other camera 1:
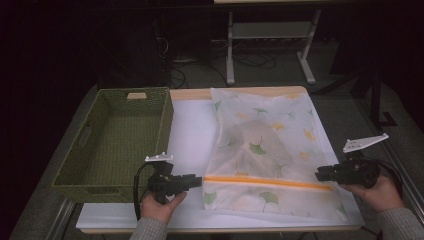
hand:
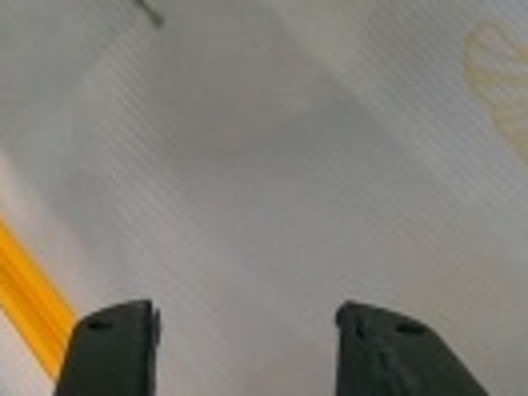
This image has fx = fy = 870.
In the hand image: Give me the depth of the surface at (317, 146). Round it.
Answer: About 19 centimeters.
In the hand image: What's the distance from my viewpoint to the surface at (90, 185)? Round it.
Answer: About 19 centimeters.
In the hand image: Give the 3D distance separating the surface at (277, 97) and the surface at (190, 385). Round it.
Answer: About 6 centimeters.
